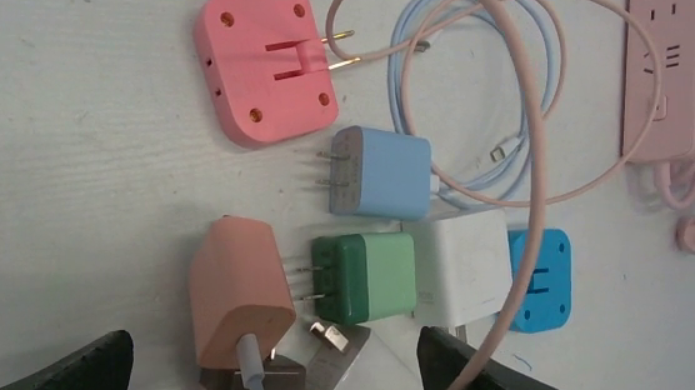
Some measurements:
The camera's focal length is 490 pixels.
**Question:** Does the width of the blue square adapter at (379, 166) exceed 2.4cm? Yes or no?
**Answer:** Yes

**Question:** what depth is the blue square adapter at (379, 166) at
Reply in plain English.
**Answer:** Looking through the camera, the blue square adapter at (379, 166) is about 22.4cm away.

